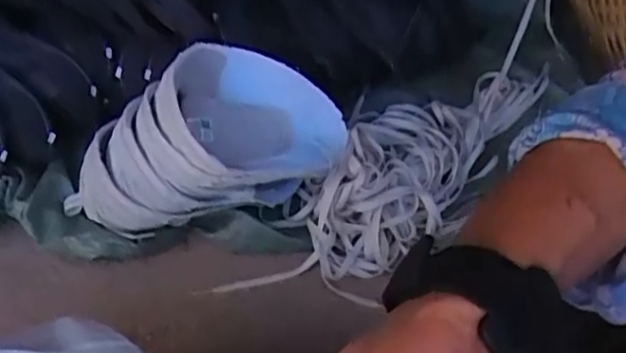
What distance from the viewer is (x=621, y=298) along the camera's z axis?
0.275 metres

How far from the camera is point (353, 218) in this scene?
2.137 ft

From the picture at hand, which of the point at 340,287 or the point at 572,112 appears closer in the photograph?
the point at 572,112

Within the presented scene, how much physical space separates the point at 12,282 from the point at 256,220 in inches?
10.10

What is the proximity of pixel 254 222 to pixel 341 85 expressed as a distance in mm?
193

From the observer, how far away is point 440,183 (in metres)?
0.685

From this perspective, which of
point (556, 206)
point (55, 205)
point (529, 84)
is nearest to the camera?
point (556, 206)

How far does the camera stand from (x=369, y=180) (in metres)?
0.636

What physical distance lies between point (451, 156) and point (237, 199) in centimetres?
23.4

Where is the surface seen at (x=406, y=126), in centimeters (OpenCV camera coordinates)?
(10.5, -5.6, 73.0)

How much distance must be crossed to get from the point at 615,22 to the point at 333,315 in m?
0.477

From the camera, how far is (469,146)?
71.7cm

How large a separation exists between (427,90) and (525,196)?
55.5 cm

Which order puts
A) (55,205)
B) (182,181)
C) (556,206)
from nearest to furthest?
(556,206) → (182,181) → (55,205)

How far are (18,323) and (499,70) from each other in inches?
22.98

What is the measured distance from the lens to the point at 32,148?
2.232 feet

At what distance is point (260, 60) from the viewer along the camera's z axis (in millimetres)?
643

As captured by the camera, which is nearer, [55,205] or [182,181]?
[182,181]

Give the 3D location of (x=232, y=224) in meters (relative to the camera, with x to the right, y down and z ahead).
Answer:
(-0.083, 0.050, 0.674)

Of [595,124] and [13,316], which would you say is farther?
[13,316]

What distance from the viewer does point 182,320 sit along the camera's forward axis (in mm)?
633

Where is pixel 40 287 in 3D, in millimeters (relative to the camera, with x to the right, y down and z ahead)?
(-278, 113, 663)

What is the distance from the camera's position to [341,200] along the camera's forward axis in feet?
2.103
